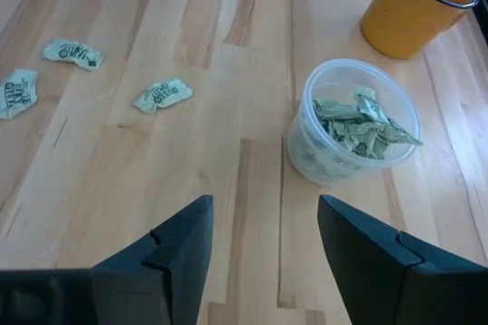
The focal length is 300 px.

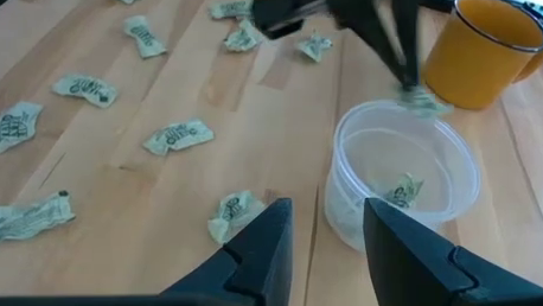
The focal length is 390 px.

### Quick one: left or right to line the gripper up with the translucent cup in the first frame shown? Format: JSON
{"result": "right"}

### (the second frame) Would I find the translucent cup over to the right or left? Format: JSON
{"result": "right"}

